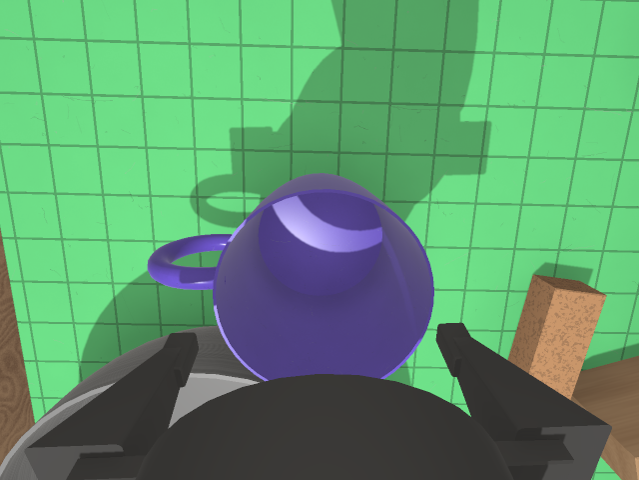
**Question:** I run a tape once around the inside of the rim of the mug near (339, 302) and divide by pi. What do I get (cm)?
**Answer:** 8.6

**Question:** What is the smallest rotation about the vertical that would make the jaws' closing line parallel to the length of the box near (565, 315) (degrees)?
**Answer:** 80

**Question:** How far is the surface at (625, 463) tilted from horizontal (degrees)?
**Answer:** 90

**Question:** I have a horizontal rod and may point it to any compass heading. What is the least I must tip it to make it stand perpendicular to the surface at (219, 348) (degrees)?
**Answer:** 4

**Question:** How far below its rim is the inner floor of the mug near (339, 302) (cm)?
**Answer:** 10.3

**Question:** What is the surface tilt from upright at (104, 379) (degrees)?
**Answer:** 1

